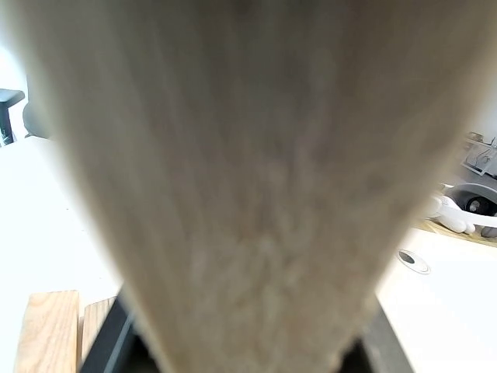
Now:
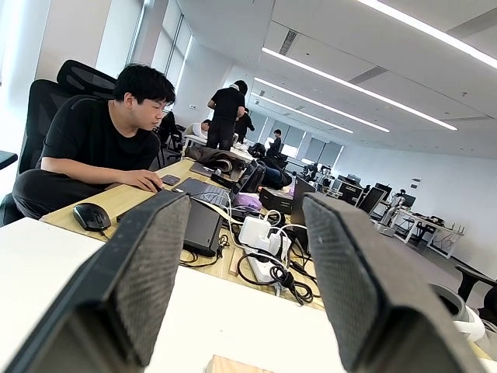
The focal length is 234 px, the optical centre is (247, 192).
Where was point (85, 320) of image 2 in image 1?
on the gripper
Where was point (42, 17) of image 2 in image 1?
out of view
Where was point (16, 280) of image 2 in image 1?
[27, 187]
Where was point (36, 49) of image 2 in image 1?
out of view
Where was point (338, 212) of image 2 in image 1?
moved
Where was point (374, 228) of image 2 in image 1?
moved
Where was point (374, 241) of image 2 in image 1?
moved
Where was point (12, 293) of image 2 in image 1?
[24, 197]
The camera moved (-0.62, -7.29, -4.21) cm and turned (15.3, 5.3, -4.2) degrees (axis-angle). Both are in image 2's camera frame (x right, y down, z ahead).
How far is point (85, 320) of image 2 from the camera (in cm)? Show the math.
Same point in image 1: it moves with the camera, so can't triangulate
Depth ~ 4.7 cm
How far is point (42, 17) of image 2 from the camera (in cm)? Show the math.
Same point in image 1: out of view, so can't triangulate
Depth ~ 108.8 cm
